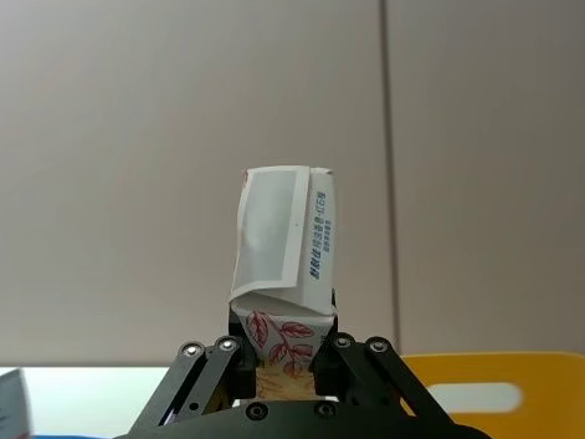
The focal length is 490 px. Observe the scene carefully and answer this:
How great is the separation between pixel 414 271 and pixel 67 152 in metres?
0.383

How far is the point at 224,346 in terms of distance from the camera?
155 millimetres

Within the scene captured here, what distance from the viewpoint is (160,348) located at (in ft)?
1.908

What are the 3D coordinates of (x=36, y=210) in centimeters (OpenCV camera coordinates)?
(-28.8, -1.0, 53.1)

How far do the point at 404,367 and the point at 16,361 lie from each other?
63.6 cm

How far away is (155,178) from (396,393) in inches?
16.13

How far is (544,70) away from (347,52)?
168 mm

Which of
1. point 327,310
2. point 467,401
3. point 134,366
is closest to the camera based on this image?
point 327,310

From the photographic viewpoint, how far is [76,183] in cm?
51.4

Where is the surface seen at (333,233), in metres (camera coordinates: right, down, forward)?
(0.013, 0.005, 0.163)

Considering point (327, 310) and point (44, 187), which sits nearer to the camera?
point (327, 310)

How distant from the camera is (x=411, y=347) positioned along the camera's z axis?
540mm

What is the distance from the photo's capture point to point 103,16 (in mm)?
465

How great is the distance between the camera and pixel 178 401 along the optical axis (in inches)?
5.48

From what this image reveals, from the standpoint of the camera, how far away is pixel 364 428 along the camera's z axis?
0.115m

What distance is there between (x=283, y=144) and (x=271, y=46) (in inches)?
3.55

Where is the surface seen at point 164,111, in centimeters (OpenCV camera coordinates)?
(-12.7, -10.7, 48.3)

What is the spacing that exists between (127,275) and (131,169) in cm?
12.6

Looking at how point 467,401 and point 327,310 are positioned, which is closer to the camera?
point 327,310

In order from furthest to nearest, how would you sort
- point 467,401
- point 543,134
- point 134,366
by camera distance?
point 134,366, point 467,401, point 543,134

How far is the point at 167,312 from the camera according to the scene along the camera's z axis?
0.561 metres

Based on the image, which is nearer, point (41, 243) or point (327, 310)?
point (327, 310)

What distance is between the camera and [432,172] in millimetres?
469
